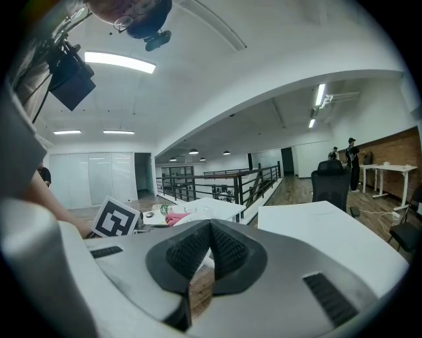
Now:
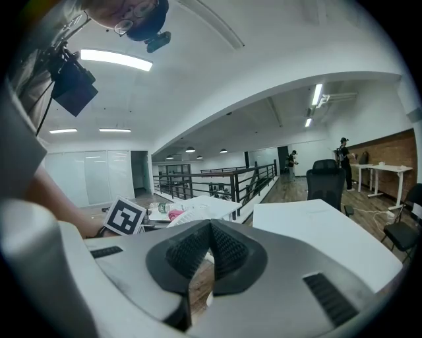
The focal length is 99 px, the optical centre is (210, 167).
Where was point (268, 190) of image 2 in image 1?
[272, 192]
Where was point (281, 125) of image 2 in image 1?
[284, 126]
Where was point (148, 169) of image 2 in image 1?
[151, 171]
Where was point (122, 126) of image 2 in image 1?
[126, 128]
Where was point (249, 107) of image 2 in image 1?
[252, 109]
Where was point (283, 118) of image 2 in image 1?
[286, 119]
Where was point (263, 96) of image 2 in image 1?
[266, 97]
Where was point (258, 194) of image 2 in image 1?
[262, 196]
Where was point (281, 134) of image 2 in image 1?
[284, 135]
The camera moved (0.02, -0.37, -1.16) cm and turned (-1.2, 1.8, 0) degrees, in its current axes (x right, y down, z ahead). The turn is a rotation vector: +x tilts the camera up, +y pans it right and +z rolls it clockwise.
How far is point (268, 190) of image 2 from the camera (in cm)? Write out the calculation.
Same point in image 1: (272, 192)
Lens distortion: too large to triangulate
Depth by eye ≈ 311.4 cm
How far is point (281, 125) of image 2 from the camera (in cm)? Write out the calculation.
Same point in image 1: (284, 126)
Lens distortion: too large to triangulate
Depth by eye ≈ 450.6 cm
